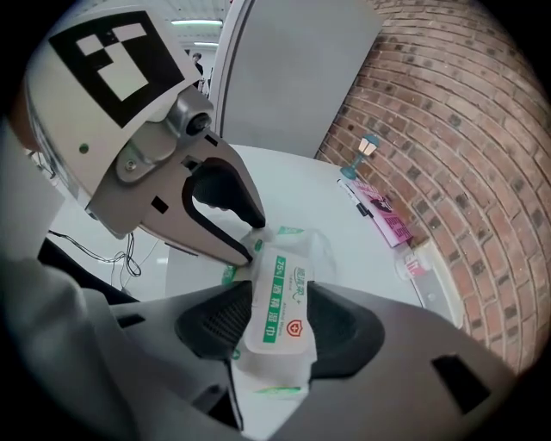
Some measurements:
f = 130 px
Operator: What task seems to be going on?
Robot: Handling a wipes packet with two grippers
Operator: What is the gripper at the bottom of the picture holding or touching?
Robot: A white and green wipes packet
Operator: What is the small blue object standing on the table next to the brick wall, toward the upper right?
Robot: It looks like a small blue lamp or lantern ornament.
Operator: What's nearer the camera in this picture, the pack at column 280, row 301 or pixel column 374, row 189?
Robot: That's the pack at column 280, row 301.
